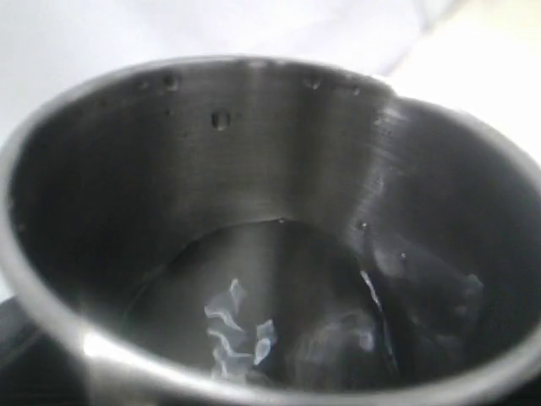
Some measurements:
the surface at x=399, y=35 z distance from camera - 64.2cm
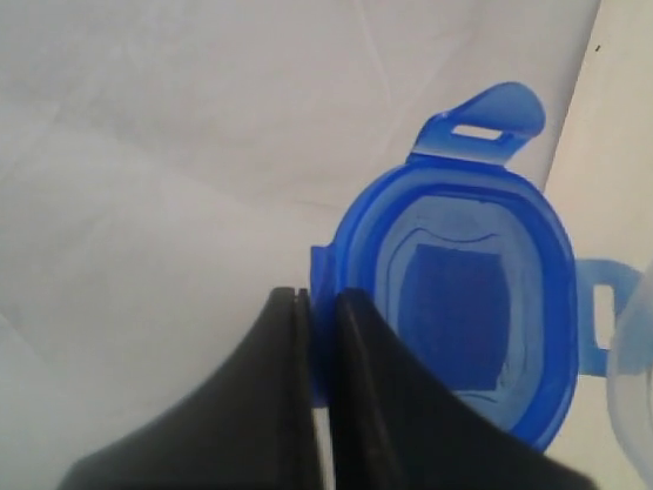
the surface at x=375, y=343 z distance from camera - 9.8cm
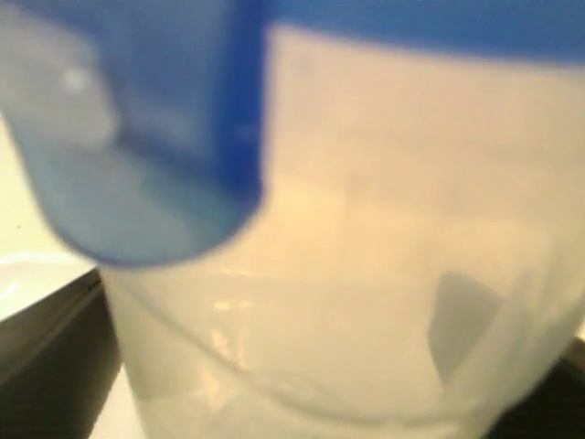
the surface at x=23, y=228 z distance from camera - 24.7cm
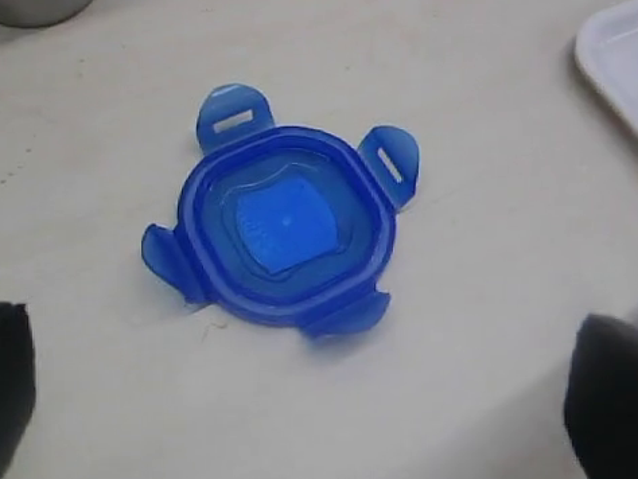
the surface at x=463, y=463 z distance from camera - 23.1cm
